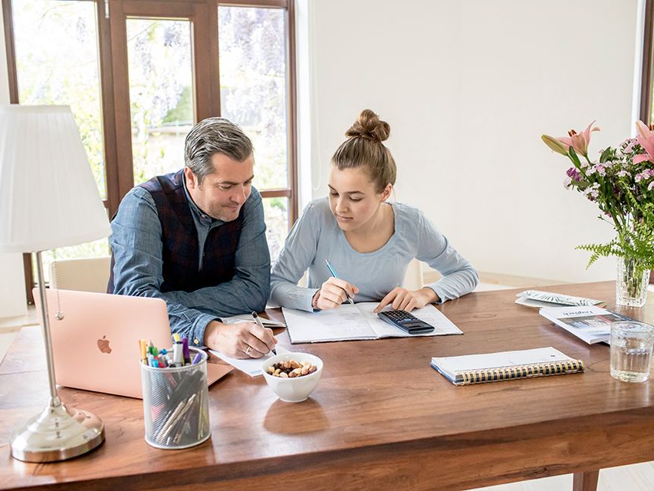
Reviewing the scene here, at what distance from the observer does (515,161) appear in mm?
3439

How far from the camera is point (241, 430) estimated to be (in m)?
1.18

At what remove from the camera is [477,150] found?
353 cm

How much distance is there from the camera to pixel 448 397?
1333 millimetres

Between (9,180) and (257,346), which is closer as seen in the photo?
(9,180)

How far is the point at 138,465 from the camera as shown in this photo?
3.47 ft

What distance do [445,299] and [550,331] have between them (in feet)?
1.20

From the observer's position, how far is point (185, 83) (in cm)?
320

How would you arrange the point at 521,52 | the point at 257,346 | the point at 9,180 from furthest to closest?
1. the point at 521,52
2. the point at 257,346
3. the point at 9,180

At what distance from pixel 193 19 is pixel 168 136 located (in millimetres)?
577

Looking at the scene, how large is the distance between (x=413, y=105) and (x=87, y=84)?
1.62 metres

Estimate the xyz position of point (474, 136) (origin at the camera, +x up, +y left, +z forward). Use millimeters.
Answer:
(584, -797, 3530)

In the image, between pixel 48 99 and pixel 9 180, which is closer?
pixel 9 180

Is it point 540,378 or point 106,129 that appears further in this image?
point 106,129

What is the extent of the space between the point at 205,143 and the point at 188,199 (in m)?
0.19

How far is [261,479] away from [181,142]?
242 centimetres

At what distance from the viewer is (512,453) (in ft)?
4.05

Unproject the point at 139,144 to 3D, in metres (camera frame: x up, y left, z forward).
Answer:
(0.49, 0.92, 3.19)

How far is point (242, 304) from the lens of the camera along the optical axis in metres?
1.83

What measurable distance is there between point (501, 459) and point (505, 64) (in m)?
2.61

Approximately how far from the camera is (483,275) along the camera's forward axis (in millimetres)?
3564

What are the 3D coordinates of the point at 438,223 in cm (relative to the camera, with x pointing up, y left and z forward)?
(12, -61, 358)

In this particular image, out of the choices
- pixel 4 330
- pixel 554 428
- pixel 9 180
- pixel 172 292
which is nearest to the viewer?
pixel 9 180
